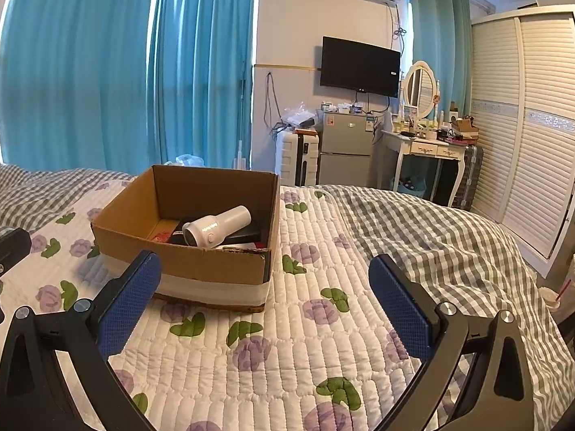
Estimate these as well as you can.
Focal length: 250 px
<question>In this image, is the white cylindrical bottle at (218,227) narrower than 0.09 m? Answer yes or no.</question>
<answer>Yes</answer>
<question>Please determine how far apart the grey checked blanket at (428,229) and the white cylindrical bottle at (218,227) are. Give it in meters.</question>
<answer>0.337 m</answer>
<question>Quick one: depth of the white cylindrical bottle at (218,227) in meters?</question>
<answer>0.342 m</answer>
